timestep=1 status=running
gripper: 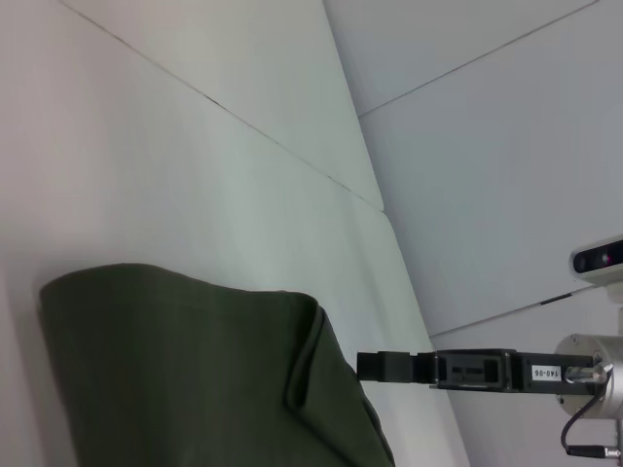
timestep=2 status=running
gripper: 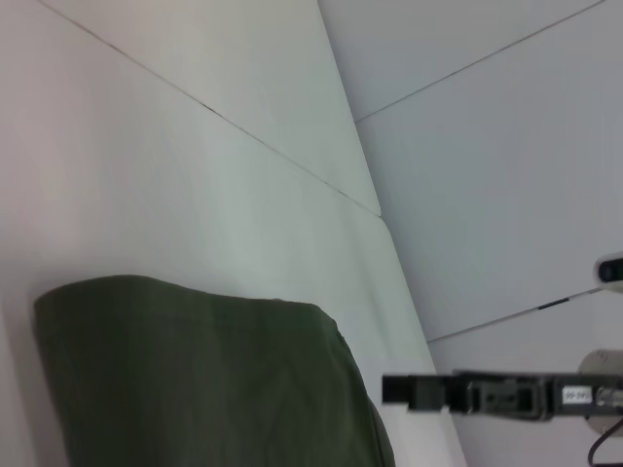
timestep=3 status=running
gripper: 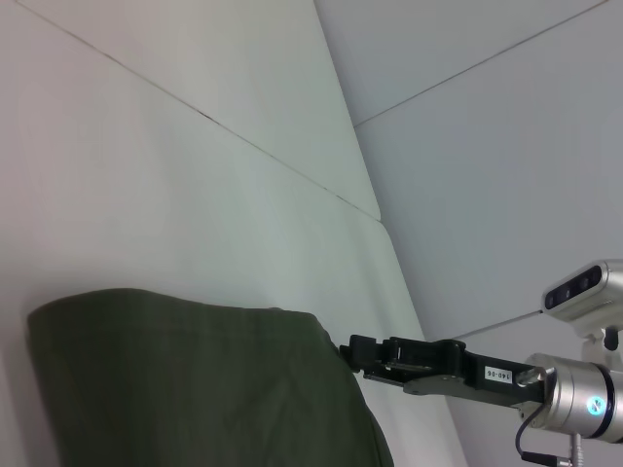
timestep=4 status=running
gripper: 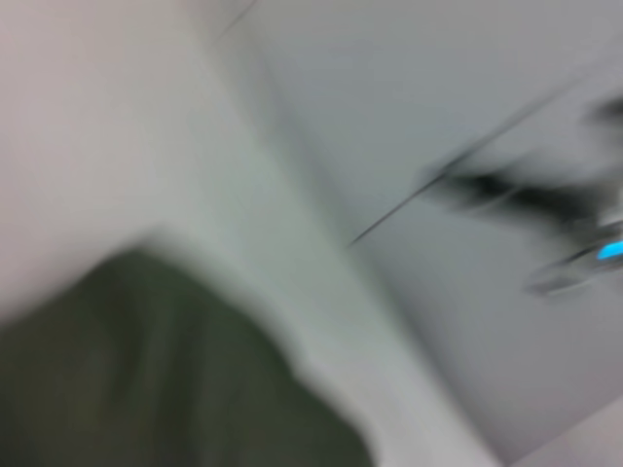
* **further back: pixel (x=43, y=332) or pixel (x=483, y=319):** pixel (x=483, y=319)
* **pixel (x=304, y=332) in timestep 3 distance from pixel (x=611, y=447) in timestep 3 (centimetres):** 53.1
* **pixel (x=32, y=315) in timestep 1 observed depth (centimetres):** 26.1
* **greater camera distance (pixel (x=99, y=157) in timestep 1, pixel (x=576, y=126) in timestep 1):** pixel (x=576, y=126) in timestep 1
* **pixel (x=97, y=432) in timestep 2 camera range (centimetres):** 25.8
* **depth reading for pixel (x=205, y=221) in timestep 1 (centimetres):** 41.8
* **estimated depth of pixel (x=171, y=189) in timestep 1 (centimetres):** 39.5
